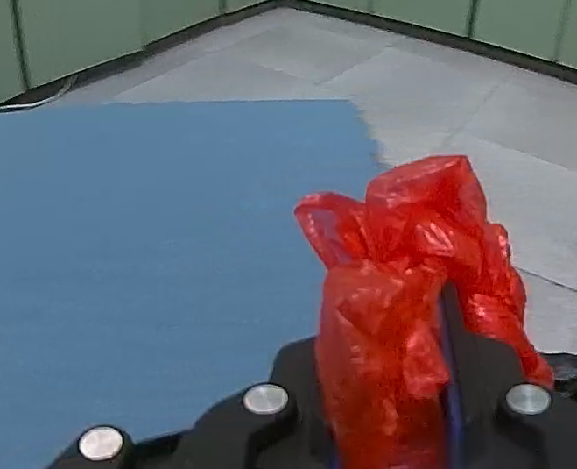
How far back from the lens is the spot at 364,37? No need to be exact.
Answer: 84 inches
Give the depth of the spot at 410,368 relative to the camera. No need to be exact.
Answer: 3 inches
Which one is less deep in the scene, the spot at 497,448 or the spot at 31,391?
Answer: the spot at 497,448
If you measured from the camera, how much farther would the spot at 245,84 be than the spot at 342,422? No need to be exact.
Answer: 65 inches
